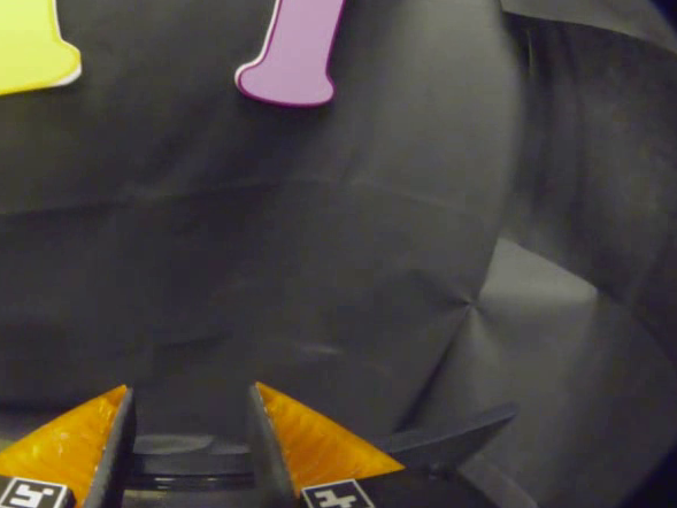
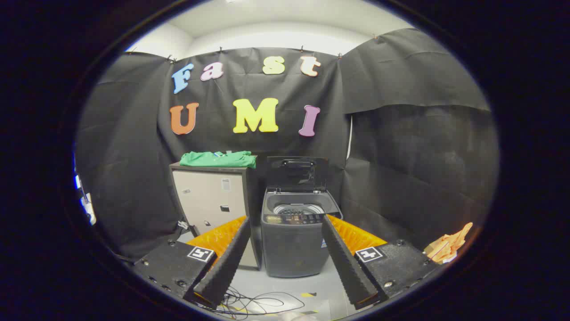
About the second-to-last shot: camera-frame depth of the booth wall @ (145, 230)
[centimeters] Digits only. 41.1
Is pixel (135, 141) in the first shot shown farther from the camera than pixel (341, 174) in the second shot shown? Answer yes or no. No.
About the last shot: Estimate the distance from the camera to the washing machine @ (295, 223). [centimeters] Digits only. 53.3
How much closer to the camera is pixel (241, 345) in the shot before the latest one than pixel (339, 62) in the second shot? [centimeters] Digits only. 39.7
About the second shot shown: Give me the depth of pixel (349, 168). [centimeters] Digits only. 105.0
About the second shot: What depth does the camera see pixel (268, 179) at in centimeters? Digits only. 78.2
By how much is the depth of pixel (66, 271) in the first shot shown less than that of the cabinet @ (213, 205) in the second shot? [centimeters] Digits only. 15.6
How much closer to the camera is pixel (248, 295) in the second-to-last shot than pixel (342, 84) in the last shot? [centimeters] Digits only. 48.6
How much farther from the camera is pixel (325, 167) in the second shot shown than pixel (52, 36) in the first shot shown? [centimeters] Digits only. 54.9
